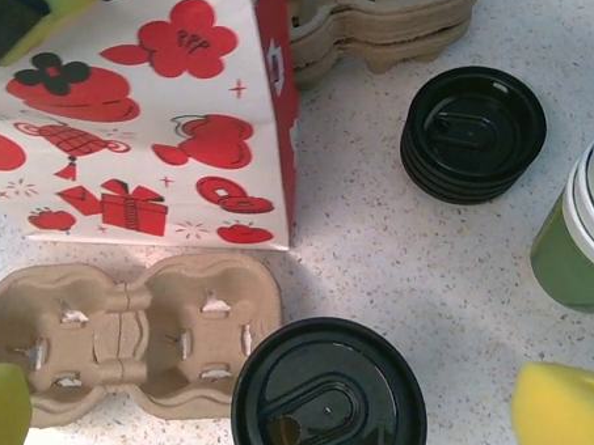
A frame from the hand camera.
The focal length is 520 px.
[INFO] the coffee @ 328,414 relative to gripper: 2.8 cm to the right, 11.4 cm down, 9.3 cm forward
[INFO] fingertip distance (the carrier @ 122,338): 26.2 cm
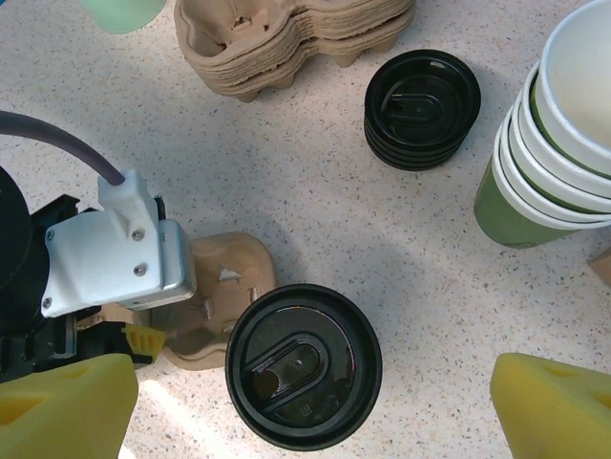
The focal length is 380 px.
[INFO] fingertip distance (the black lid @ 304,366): 11.2 cm
